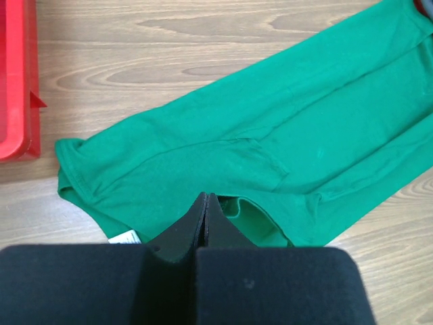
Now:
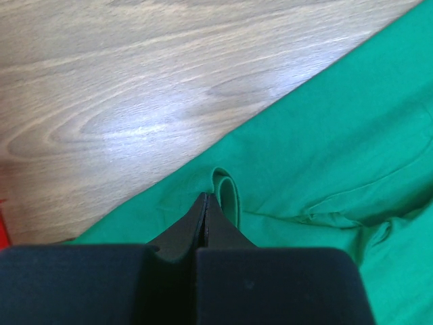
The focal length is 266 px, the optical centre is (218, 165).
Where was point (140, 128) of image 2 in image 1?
[142, 83]
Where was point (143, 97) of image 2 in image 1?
[147, 68]
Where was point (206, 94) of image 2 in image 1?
[181, 72]
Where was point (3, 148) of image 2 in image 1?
[53, 81]
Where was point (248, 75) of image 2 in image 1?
[204, 67]
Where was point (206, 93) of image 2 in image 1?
[182, 71]
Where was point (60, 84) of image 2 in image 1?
[100, 54]
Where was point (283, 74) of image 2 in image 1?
[222, 69]
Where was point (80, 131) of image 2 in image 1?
[106, 79]
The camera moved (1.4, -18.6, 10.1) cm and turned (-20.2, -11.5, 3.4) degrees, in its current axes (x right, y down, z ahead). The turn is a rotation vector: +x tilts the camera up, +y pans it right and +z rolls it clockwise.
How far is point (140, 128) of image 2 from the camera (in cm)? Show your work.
In image 1: (142, 83)
Lens distortion: small
Without the rotation = (142, 83) rotated by (20.2, 11.5, -3.4) degrees = (180, -27)
Disparity in y = -27 - 128 = -155 px
Pixels from centre = -27 - 165 = -192 px
Depth = (focal length * move down - pixels from centre * move ahead) / disparity = (266 * (-18.6) - (-192) * 10.1) / (-155) = (-4947.6 - (-1939.2)) / (-155) = -3008.4 / (-155) = 19.4 cm
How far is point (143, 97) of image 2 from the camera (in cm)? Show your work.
In image 1: (147, 68)
Lens distortion: small
Without the rotation = (147, 68) rotated by (20.2, 11.5, -3.4) degrees = (184, -49)
Disparity in y = -49 - 97 = -146 px
Pixels from centre = -49 - 165 = -214 px
Depth = (focal length * move down - pixels from centre * move ahead) / disparity = (266 * (-18.6) - (-214) * 10.1) / (-146) = (-4947.6 - (-2161.4)) / (-146) = -2786.2 / (-146) = 19.1 cm
